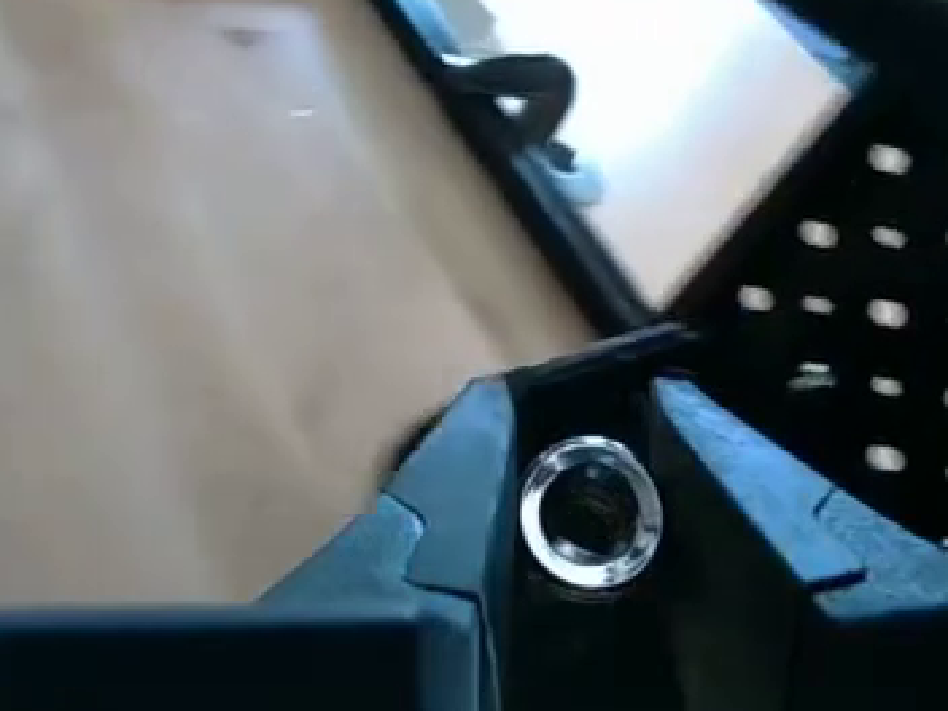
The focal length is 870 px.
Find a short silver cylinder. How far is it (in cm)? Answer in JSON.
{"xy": [588, 572], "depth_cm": 9.1}
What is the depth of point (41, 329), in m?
0.250
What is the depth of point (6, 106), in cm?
30.1
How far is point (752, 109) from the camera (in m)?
0.666
